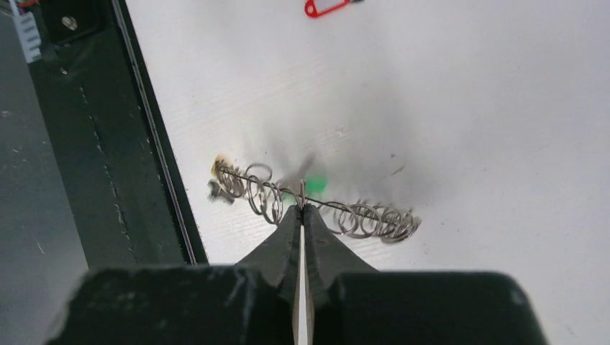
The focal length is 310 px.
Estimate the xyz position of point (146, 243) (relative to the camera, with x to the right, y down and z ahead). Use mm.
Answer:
(-191, 82, 371)

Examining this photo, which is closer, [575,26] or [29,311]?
[575,26]

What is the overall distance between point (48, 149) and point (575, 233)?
1.949ft

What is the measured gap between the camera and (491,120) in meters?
0.303

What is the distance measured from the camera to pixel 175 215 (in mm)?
367

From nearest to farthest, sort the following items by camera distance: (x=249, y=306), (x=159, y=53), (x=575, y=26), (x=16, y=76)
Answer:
(x=249, y=306) < (x=575, y=26) < (x=159, y=53) < (x=16, y=76)

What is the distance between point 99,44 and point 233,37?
16.7cm

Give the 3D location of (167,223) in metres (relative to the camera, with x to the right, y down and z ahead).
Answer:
(-0.164, 0.057, 0.366)

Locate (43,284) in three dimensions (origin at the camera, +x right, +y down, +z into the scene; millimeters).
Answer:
(-339, 141, 397)

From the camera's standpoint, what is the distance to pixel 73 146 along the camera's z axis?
37.7cm

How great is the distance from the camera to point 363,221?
327mm

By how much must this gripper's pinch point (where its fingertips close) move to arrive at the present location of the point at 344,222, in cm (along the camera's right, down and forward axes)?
(4.2, 3.2, 18.1)

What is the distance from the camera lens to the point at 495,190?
0.306m

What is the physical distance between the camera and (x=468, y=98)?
0.305 m

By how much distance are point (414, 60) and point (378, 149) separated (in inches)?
3.78

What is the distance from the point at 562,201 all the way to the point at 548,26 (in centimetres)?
16.8

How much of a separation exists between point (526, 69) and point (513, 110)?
4.0 cm

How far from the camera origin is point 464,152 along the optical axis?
12.14 inches

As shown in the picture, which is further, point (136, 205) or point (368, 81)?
point (136, 205)

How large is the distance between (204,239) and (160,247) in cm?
5.9

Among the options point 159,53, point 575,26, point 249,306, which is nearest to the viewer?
point 249,306

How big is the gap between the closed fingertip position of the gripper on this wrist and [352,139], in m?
0.191

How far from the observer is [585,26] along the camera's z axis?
28.5 centimetres

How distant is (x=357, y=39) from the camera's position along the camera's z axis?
0.318 m

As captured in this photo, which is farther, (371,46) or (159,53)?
(159,53)

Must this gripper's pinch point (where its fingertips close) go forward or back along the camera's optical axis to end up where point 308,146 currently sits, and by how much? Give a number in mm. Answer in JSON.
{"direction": "forward", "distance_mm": 183}

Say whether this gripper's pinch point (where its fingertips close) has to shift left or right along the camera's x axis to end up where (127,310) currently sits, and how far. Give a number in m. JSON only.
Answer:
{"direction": "left", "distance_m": 0.016}
